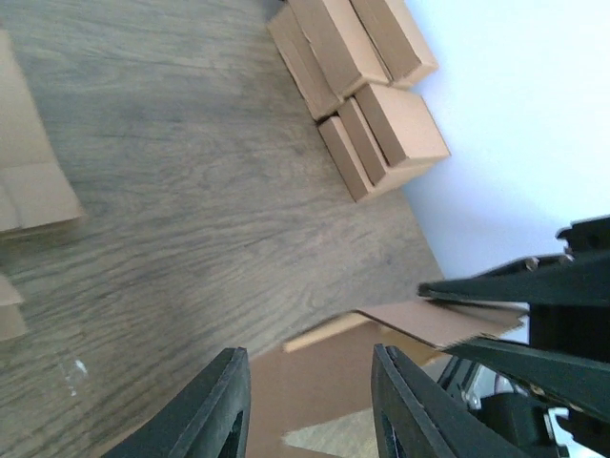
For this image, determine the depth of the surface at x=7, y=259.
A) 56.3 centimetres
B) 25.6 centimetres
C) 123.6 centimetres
B
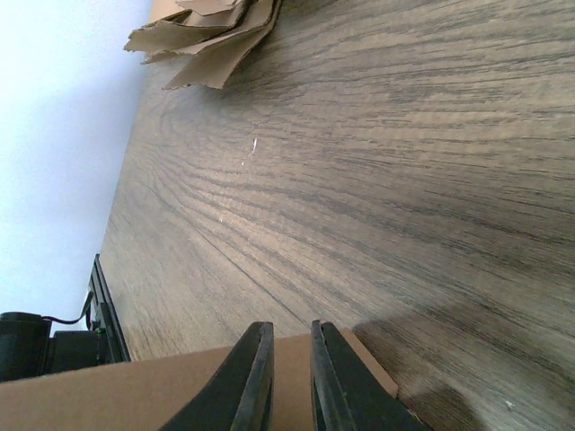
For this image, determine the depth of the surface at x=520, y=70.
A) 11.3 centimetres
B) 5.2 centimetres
A
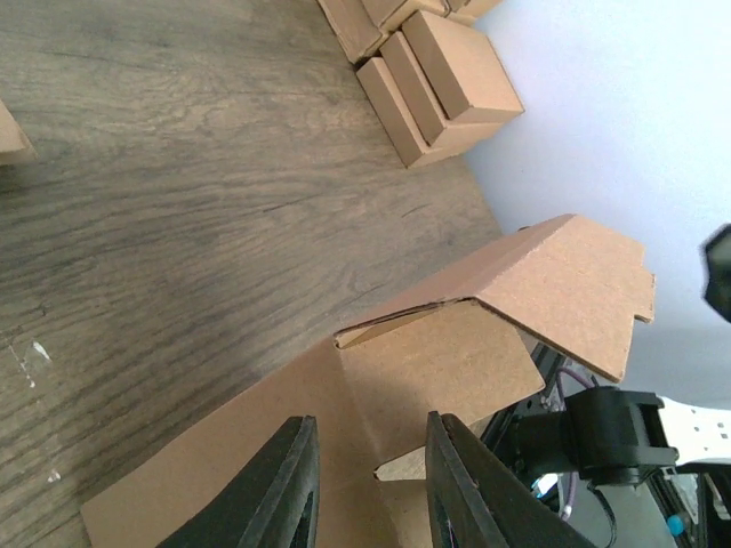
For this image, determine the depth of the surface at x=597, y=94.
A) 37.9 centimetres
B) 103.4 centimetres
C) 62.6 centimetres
C
